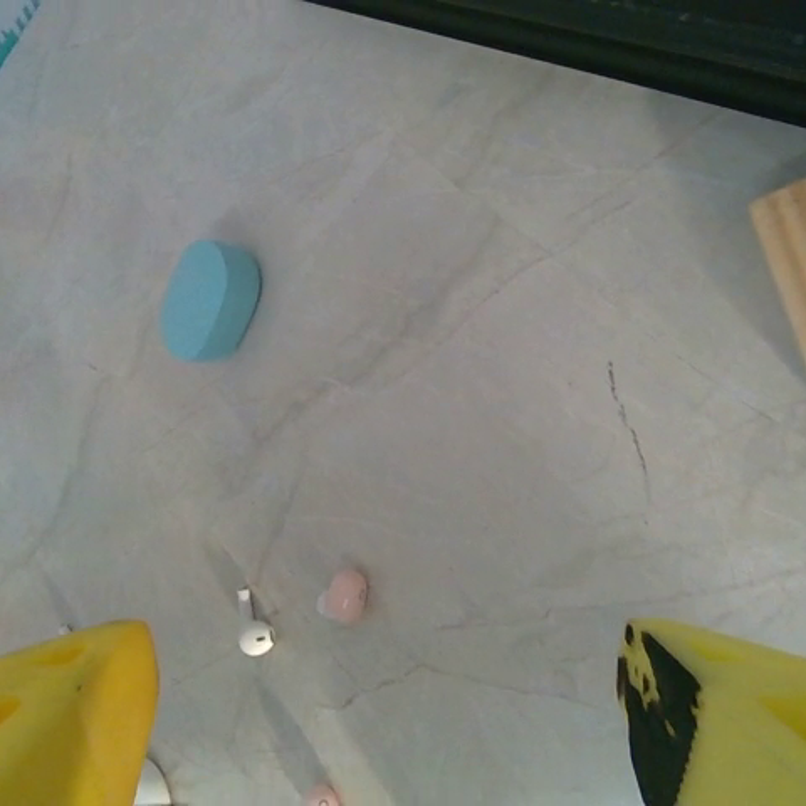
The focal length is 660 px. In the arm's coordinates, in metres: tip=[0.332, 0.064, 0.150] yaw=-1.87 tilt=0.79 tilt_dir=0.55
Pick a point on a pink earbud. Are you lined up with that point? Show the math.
Pink earbud: pixel (343, 593)
Going straight down, the gripper lands at: (656, 526)
Error right in the picture ≈ -0.121 m
Error up in the picture ≈ -0.035 m
Picture right, in the arm's axes = (cos(yaw), sin(yaw)) = (cos(-1.87), sin(-1.87)) = (-0.295, -0.956)
Picture up, in the arm's axes = (-sin(yaw), cos(yaw)) = (0.956, -0.295)
Move = error right × picture right + error up × picture up = -0.121 × (-0.295, -0.956) + (-0.035) × (0.956, -0.295) = (0.002, 0.126) m
Target = tip + move = (0.332, 0.064) + (0.002, 0.126) = (0.334, 0.190) m
Length of the move = √(0.002² + 0.126²) = 0.126 m
Lined up (within 0.02 m)? 0.126 ≥ 0.02, so no
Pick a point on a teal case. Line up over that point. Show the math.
Teal case: pixel (210, 299)
Going straight down, the gripper lands at: (656, 526)
Error right in the picture ≈ -0.183 m
Error up in the picture ≈ 0.090 m
Picture right, in the arm's axes = (cos(yaw), sin(yaw)) = (cos(-1.87), sin(-1.87)) = (-0.295, -0.956)
Picture up, in the arm's axes = (-sin(yaw), cos(yaw)) = (0.956, -0.295)
Move = error right × picture right + error up × picture up = -0.183 × (-0.295, -0.956) + 0.090 × (0.956, -0.295) = (0.140, 0.148) m
Target = tip + move = (0.332, 0.064) + (0.140, 0.148) = (0.472, 0.212) m
Length of the move = √(0.140² + 0.148²) = 0.204 m
Lined up to begin with (within 0.02 m)? 0.204 ≥ 0.02, so no
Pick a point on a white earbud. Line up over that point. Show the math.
White earbud: pixel (252, 635)
Going straight down, the gripper lands at: (656, 526)
Error right in the picture ≈ -0.179 m
Error up in the picture ≈ -0.064 m
Picture right, in the arm's axes = (cos(yaw), sin(yaw)) = (cos(-1.87), sin(-1.87)) = (-0.295, -0.956)
Picture up, in the arm's axes = (-sin(yaw), cos(yaw)) = (0.956, -0.295)
Move = error right × picture right + error up × picture up = -0.179 × (-0.295, -0.956) + (-0.064) × (0.956, -0.295) = (-0.008, 0.190) m
Target = tip + move = (0.332, 0.064) + (-0.008, 0.190) = (0.324, 0.254) m
Length of the move = √((-0.008)² + 0.190²) = 0.190 m
Lined up to begin with (within 0.02 m)? 0.190 ≥ 0.02, so no
